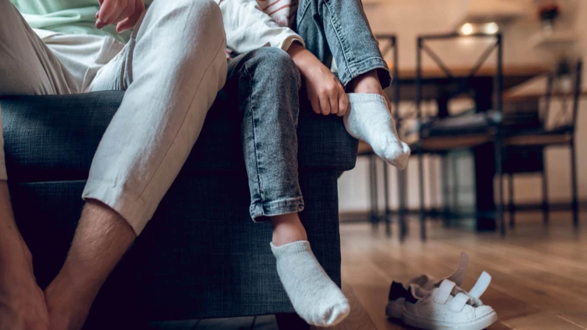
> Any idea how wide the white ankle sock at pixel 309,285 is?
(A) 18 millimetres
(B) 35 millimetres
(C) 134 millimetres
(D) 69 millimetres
(D) 69 millimetres
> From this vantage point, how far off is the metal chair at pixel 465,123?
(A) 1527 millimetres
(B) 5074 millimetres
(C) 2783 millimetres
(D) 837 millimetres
(C) 2783 millimetres
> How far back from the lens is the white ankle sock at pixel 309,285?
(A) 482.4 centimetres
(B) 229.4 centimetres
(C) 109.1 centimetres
(C) 109.1 centimetres
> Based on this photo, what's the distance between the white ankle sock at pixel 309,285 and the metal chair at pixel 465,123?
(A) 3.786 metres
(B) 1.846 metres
(B) 1.846 metres
